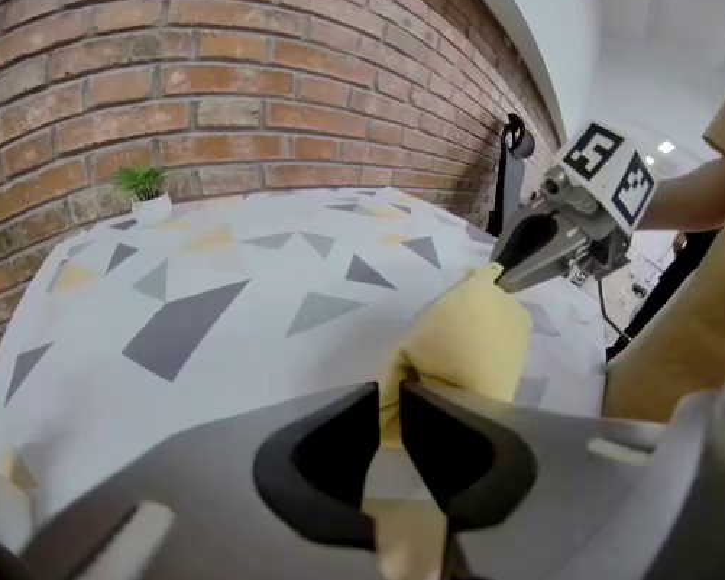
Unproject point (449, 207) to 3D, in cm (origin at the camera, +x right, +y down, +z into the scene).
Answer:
(37.6, -36.0, 86.0)

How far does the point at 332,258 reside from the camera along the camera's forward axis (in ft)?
0.852

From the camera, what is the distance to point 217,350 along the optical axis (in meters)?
0.143

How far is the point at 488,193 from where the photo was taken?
3.354ft

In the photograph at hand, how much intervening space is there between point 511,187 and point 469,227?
0.580 metres

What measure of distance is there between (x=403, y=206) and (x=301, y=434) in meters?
0.498

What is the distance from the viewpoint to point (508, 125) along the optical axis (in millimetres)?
685

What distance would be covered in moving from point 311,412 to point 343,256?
209 millimetres

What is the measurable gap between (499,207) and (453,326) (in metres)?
0.833

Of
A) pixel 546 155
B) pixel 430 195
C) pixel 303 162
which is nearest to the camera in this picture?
pixel 303 162

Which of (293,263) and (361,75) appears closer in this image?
(293,263)

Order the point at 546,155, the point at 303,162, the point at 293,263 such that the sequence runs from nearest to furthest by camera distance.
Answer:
the point at 293,263 → the point at 303,162 → the point at 546,155

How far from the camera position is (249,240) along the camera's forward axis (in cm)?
26.2

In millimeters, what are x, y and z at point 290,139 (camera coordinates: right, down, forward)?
(-148, -296, 367)

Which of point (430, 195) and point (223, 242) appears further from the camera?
point (430, 195)

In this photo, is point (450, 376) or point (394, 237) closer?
point (450, 376)

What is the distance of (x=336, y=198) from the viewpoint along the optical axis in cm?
44.2

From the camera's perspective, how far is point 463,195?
877 millimetres

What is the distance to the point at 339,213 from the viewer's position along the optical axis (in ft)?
1.244

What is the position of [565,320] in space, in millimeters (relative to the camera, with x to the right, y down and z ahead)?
(280, 47, 230)

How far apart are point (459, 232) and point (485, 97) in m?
0.683

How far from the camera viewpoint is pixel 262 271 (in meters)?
0.220

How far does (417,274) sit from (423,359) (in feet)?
0.493
